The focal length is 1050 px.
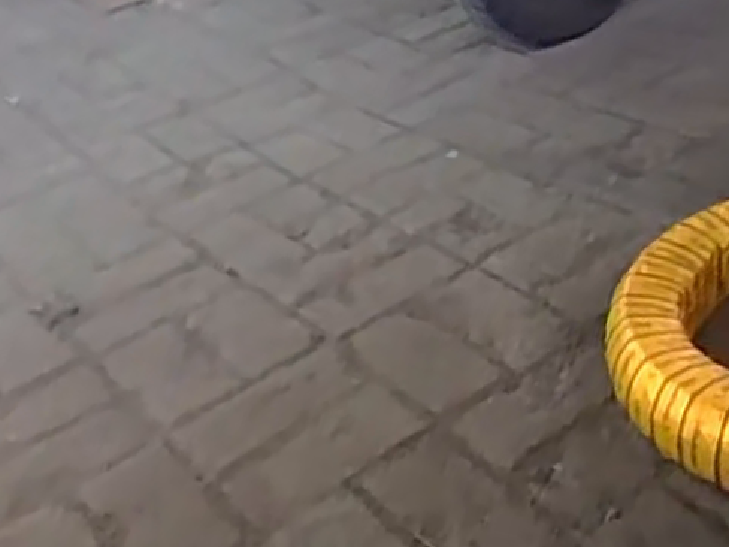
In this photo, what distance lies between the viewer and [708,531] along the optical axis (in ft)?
2.876

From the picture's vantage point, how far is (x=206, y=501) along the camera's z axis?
1.048m

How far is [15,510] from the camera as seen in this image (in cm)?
109.5

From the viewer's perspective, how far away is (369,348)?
1181 millimetres

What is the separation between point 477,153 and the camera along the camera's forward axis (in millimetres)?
1548

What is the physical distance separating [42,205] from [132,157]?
0.173m

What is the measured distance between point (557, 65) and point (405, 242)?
21.49 inches

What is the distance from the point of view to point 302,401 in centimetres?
114.7

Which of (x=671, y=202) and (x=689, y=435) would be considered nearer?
(x=689, y=435)

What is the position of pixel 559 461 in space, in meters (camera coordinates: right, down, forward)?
(0.185, 0.178, 0.980)

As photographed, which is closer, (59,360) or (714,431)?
(714,431)

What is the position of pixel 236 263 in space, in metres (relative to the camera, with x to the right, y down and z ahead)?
(-0.170, -0.012, 1.452)

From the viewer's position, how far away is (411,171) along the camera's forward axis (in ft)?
5.154

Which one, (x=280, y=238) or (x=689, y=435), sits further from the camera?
(x=280, y=238)

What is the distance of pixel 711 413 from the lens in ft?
2.835

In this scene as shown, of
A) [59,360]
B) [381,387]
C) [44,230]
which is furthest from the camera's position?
[44,230]

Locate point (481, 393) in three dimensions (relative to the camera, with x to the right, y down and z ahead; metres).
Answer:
(0.124, 0.128, 1.106)

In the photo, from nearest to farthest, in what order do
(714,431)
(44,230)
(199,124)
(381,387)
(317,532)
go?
(714,431)
(317,532)
(381,387)
(44,230)
(199,124)

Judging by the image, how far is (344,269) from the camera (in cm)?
137.3

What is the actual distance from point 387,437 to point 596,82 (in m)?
0.827

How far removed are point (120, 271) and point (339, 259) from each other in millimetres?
308

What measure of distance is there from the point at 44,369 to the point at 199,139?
0.615 meters

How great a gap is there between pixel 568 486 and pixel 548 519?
40 millimetres
